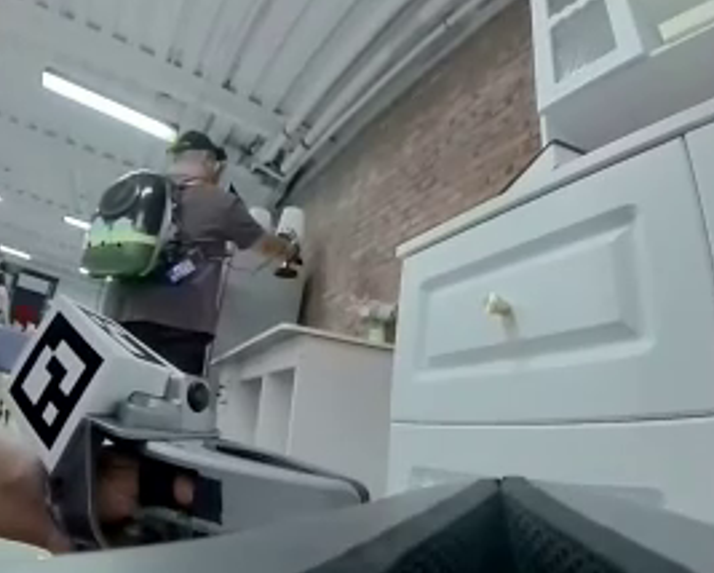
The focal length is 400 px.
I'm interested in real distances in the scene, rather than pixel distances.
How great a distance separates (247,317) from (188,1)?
212.9 cm

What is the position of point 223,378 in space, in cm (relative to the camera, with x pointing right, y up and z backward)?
(-60.9, -40.6, -188.7)

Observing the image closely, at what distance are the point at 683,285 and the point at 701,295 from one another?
0.017m

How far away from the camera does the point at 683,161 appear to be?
0.230 meters

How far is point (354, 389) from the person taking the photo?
1092mm

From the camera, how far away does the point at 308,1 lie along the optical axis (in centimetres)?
236.8

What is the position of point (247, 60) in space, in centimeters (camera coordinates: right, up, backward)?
(-90.1, 165.1, -294.2)

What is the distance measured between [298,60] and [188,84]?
0.927 m

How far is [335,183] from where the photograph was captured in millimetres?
2977

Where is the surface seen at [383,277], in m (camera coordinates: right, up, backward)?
(0.128, 0.046, -2.027)

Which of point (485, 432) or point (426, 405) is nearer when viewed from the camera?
point (485, 432)

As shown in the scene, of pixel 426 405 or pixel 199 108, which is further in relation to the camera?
pixel 199 108

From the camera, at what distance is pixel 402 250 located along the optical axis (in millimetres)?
567

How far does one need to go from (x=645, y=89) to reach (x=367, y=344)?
0.978 metres

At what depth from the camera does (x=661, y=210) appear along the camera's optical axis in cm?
24.1

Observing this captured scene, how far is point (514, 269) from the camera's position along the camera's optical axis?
1.218 feet

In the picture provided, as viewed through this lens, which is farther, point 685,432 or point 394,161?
point 394,161

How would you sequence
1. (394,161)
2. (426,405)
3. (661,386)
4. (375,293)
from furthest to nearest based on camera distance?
(394,161), (375,293), (426,405), (661,386)

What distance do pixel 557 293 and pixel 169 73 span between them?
3.590 m

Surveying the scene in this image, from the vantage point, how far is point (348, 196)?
8.828 feet

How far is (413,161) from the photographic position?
82.04 inches

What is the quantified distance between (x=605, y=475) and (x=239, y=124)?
141.99 inches

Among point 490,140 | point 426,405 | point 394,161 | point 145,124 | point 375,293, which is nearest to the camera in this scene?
point 426,405
